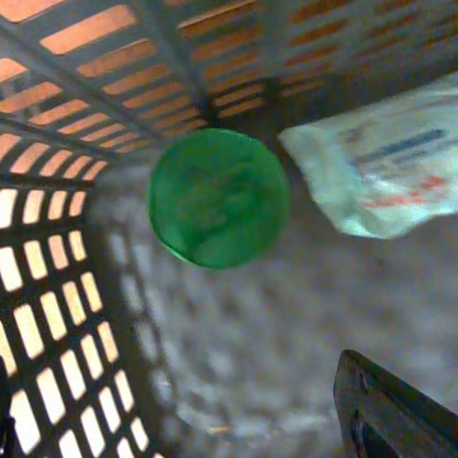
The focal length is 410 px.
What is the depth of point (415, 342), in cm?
26.5
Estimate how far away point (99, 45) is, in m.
0.135
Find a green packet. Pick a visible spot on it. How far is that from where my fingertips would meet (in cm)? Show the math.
Where the fingertips would meet: at (171, 375), depth ≈ 9.5 cm
Green packet: at (449, 150), depth ≈ 22.3 cm
Ahead = object depth − fingertip depth = 22.3 − 9.5 = 12.8 cm
Right of the fingertips ≈ 15.0 cm
Down from the fingertips ≈ -7.7 cm
Straight-line distance = √(ahead² + right² + down²) = √(12.8² + 15.0² + (-7.7)²) = 21.2 cm
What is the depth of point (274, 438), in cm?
29.3
